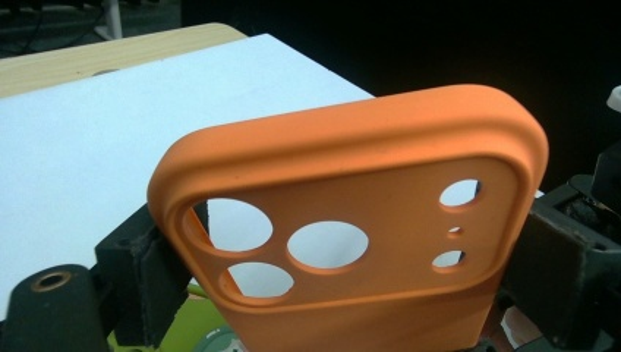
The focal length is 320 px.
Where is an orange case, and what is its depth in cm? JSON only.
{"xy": [356, 163], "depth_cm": 5.6}
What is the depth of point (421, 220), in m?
0.07
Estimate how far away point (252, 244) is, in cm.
23.9
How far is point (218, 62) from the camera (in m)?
0.41
